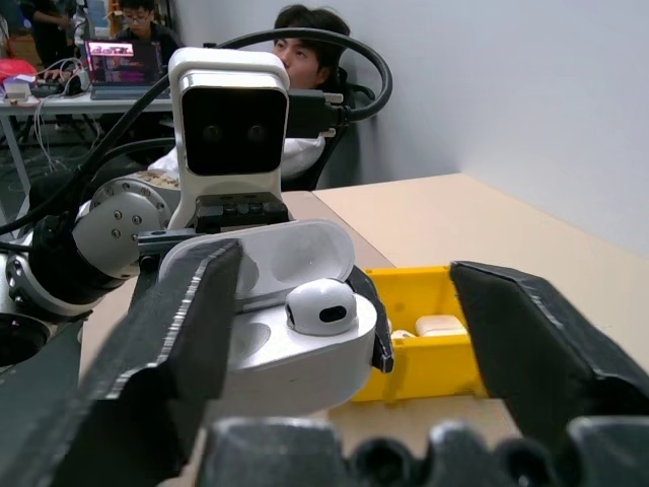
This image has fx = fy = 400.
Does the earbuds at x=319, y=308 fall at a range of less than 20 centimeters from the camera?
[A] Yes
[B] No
[A]
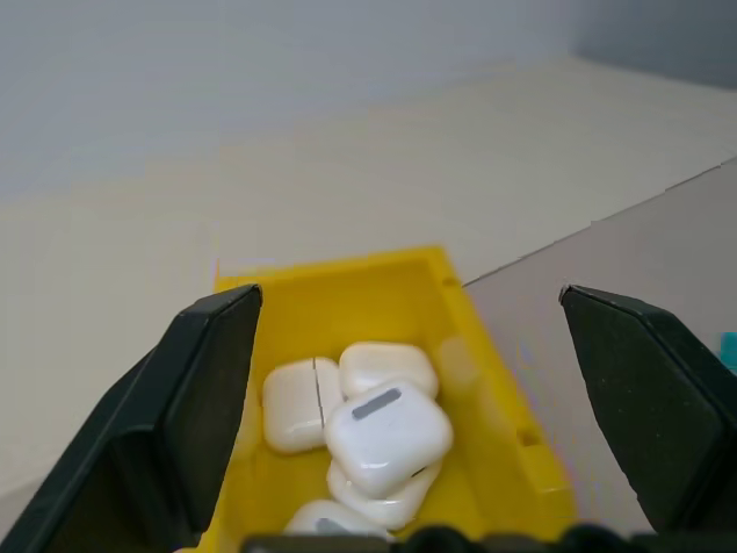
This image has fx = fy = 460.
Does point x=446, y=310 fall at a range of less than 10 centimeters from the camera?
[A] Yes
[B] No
[B]
